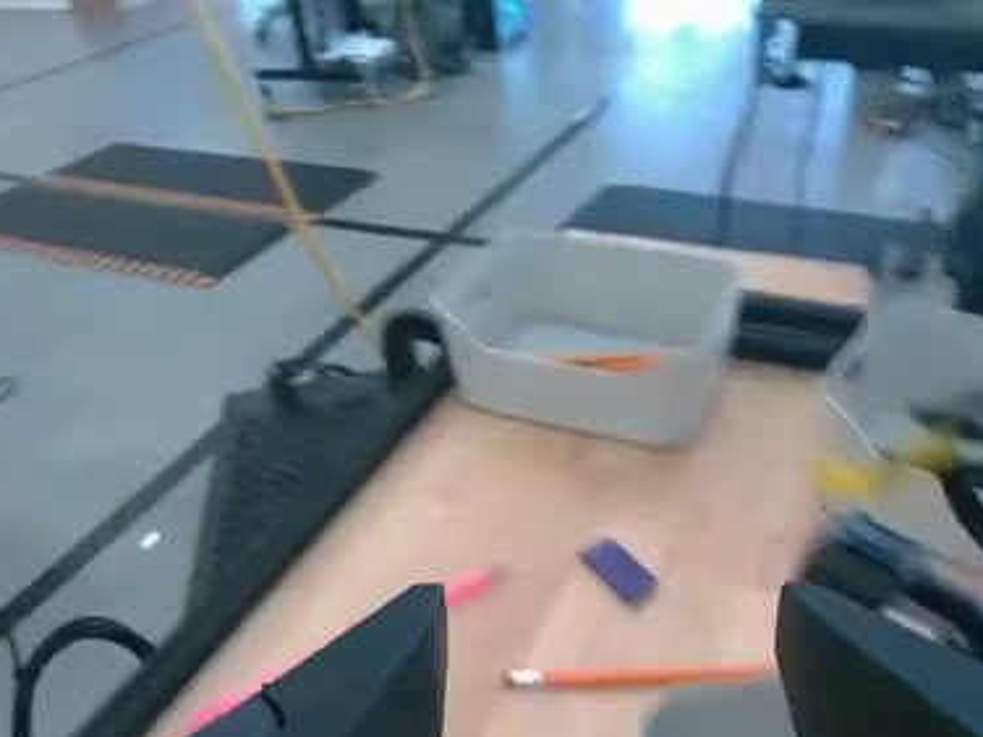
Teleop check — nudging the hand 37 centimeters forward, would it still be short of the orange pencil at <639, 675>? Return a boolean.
false
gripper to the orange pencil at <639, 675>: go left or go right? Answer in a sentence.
In the photo, the orange pencil at <639, 675> is found to the right of the gripper.
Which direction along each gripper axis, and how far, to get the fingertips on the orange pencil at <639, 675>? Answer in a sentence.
In the tool frame, the offset from the fingertips to the orange pencil at <639, 675> is 3.9 centimeters to the right, 18.7 centimeters down and 27.6 centimeters forward.
